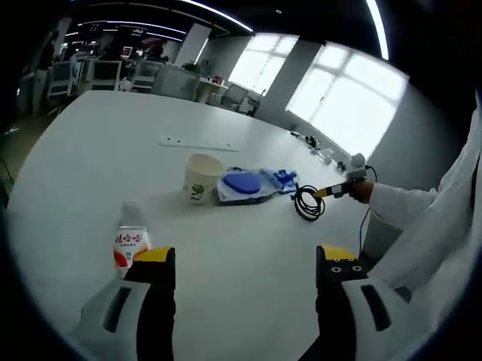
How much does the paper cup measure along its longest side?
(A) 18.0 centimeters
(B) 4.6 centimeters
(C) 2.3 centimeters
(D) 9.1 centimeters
D
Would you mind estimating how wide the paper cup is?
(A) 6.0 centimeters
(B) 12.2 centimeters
A
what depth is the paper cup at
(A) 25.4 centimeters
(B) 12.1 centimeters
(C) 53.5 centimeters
A
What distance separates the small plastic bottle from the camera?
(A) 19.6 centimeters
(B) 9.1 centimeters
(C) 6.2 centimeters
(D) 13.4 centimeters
D
